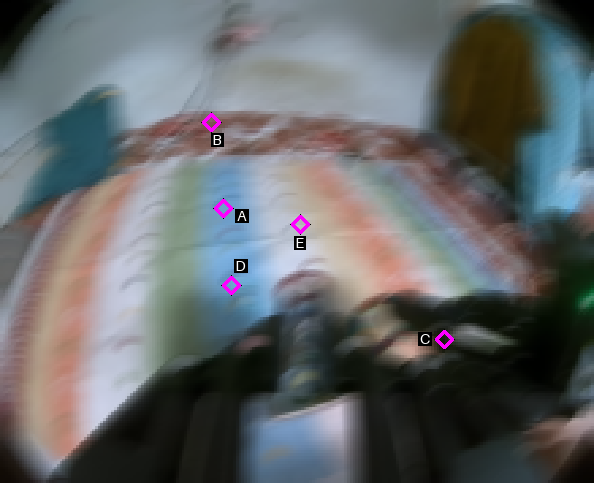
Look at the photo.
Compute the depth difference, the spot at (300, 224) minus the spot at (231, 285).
The gap is 142 mm.
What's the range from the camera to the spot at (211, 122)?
821 mm or so.
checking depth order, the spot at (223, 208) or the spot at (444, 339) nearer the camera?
The spot at (444, 339) is nearer the lens.
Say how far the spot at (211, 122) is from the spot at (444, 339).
Just about 1032 mm.
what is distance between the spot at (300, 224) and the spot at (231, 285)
Somewhere around 215 mm.
